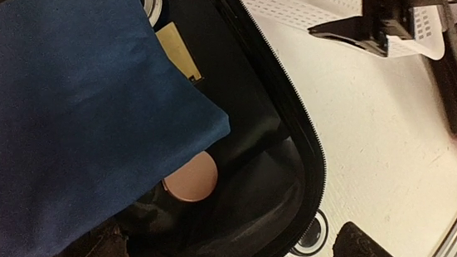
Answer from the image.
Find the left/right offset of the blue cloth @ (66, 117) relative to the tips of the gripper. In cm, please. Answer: 12.1 cm to the left
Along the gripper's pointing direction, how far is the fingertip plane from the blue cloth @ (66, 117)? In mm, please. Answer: About 97 mm
